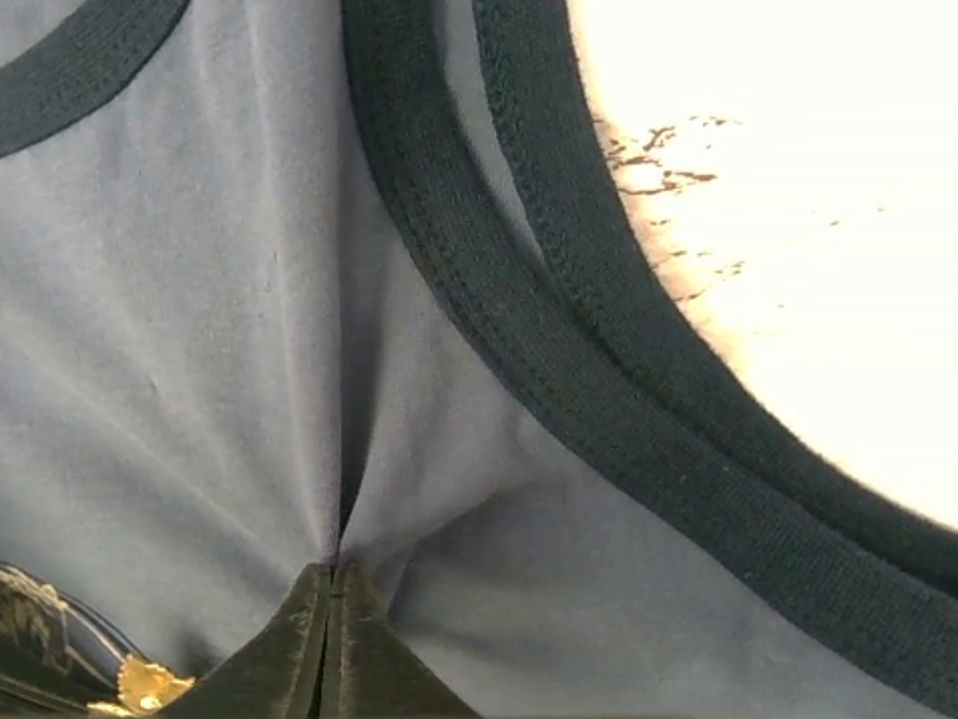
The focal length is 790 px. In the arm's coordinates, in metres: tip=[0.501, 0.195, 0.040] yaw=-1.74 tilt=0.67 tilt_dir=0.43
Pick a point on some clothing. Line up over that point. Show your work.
Clothing: pixel (185, 322)
Spot straight below the gripper: (364, 555)
Offset right in the picture ≈ -0.039 m
Offset up in the picture ≈ 0.045 m
Picture right, in the arm's axes = (cos(yaw), sin(yaw)) = (cos(-1.74), sin(-1.74)) = (-0.168, -0.986)
Picture up, in the arm's axes = (-sin(yaw), cos(yaw)) = (0.986, -0.168)
Move = offset right × picture right + offset up × picture up = -0.039 × (-0.168, -0.986) + 0.045 × (0.986, -0.168) = (0.051, 0.031) m
Goal = tip + move = (0.501, 0.195) + (0.051, 0.031) = (0.552, 0.226) m
Distance to move = √(0.051² + 0.031²) = 0.060 m
Already lined up (within 0.02 m)? 0.060 ≥ 0.02, so no
